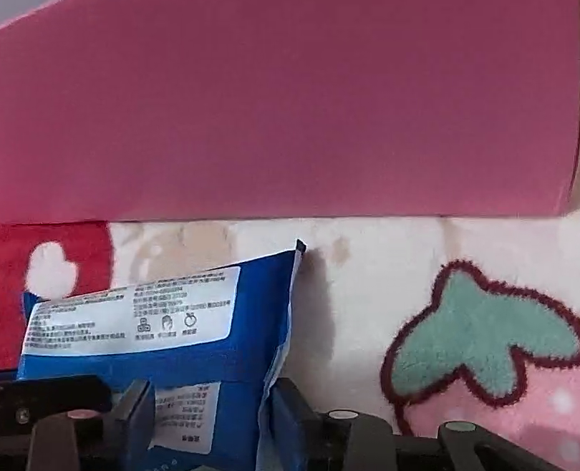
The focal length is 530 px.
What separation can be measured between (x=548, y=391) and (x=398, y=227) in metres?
0.074

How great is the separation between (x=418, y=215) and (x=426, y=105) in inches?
2.06

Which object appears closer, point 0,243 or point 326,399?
point 326,399

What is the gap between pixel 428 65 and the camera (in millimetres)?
119

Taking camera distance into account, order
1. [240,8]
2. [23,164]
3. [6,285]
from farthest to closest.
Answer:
[6,285], [23,164], [240,8]

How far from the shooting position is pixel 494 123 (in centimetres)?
13.0

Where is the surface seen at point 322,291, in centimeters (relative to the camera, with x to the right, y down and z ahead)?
(1.1, 1.9, 17.7)

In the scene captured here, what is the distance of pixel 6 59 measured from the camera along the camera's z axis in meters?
0.142

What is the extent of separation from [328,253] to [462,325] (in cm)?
5.4

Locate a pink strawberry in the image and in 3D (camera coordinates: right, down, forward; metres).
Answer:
(498,379), at (0.059, 0.039, 0.138)

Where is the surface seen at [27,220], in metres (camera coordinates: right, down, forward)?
(-0.133, -0.009, 0.250)

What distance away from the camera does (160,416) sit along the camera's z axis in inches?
5.29

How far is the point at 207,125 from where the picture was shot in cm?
15.8

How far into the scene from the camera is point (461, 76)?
4.70 inches

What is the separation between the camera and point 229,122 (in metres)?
0.154

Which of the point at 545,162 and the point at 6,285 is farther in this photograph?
the point at 6,285

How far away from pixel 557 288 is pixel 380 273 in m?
0.058

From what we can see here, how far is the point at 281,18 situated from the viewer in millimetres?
116
